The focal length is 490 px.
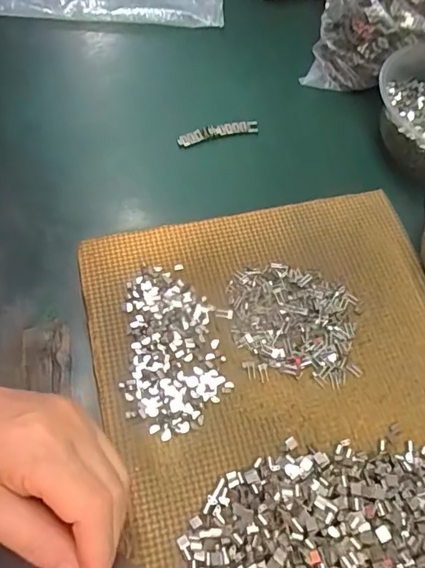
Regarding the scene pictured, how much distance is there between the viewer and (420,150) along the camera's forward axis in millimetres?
409

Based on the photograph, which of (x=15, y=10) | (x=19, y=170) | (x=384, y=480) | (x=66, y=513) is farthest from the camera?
(x=15, y=10)

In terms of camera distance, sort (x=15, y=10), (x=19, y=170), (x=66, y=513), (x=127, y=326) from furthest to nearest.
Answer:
(x=15, y=10) → (x=19, y=170) → (x=127, y=326) → (x=66, y=513)

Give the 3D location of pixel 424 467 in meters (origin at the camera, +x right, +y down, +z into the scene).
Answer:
(0.135, 0.116, 0.325)

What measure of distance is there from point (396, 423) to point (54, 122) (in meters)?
0.38

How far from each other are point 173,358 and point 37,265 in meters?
0.13

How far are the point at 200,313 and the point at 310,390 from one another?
0.302 ft

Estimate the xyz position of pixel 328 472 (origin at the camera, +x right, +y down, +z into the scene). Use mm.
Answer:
(71, 115, 312)

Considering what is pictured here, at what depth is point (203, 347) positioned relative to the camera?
345 mm

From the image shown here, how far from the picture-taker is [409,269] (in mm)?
393

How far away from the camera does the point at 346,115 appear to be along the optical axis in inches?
18.55

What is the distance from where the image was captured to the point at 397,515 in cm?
29.8

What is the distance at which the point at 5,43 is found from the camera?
473 millimetres

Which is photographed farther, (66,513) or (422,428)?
(422,428)

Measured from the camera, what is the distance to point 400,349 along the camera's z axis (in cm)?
36.5

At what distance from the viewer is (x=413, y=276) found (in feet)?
1.28

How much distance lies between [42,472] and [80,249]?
18.4 centimetres

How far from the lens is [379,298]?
1.246ft

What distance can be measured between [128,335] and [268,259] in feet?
0.40

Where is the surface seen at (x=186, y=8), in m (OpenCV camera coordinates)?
(-0.028, -0.300, 0.510)

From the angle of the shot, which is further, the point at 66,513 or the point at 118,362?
the point at 118,362

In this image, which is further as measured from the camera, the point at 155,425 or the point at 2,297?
the point at 2,297

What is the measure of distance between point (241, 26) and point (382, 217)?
0.865 feet
